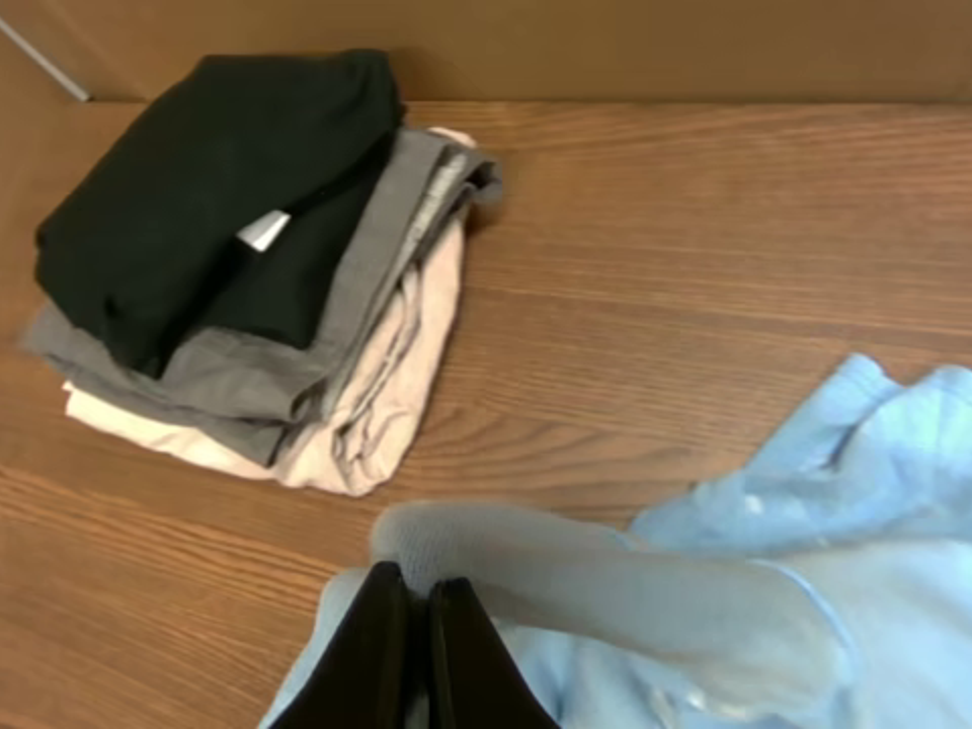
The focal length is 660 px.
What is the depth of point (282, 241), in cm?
37.8
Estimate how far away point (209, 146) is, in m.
0.395
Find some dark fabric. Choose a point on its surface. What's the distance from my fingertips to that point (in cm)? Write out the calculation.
Where the fingertips would meet: pixel (417, 598), depth ~ 9.5 cm
Dark fabric: pixel (266, 138), depth ~ 38.9 cm
Ahead = object depth - fingertip depth = 38.9 - 9.5 = 29.4 cm
Right of the fingertips ~ -9.3 cm
Down from the fingertips ~ -16.8 cm
Total distance = sqrt(ahead**2 + right**2 + down**2) = sqrt(29.4**2 + (-9.3)**2 + (-16.8)**2) = 35.1 cm
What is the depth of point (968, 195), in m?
0.403
